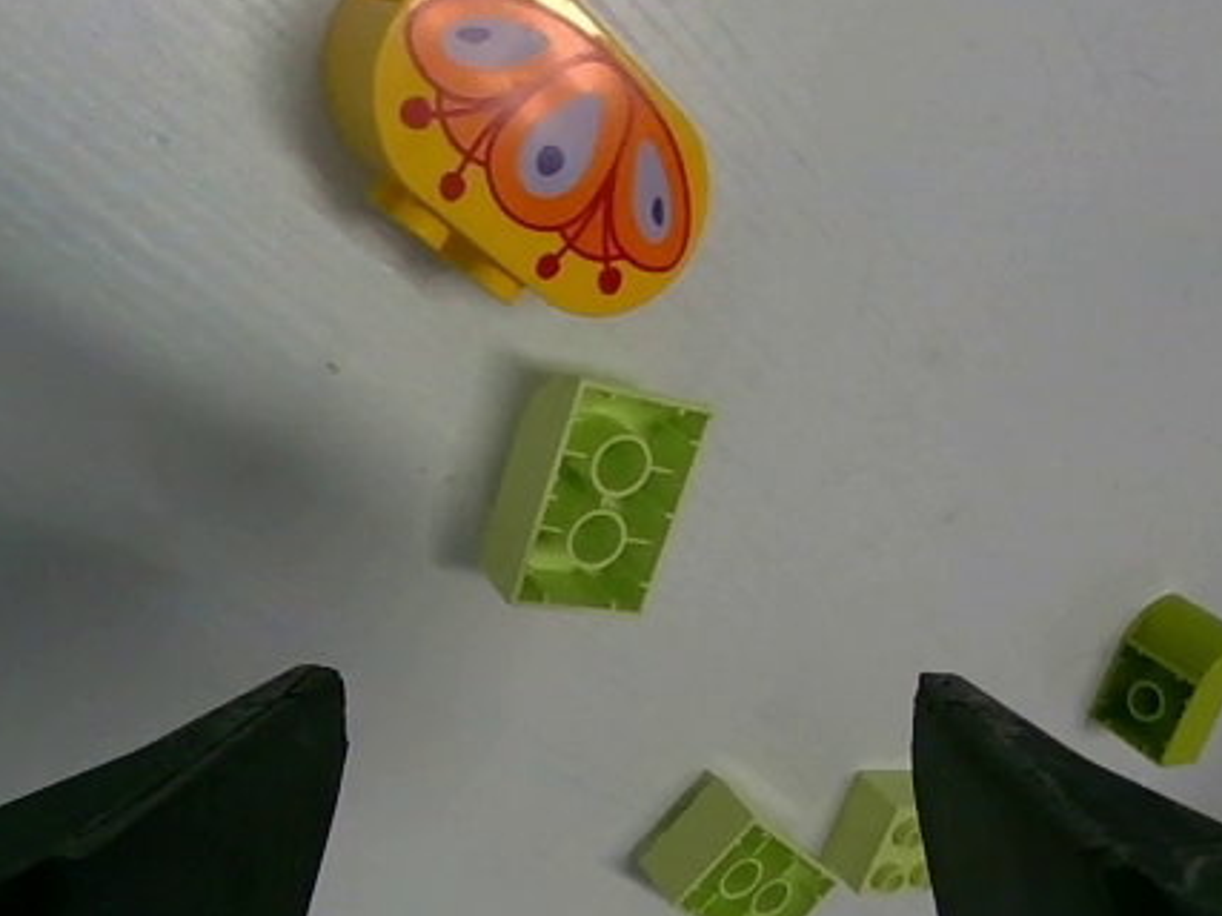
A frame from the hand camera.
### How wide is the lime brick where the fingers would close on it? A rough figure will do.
3 centimeters

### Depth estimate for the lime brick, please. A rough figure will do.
22 centimeters

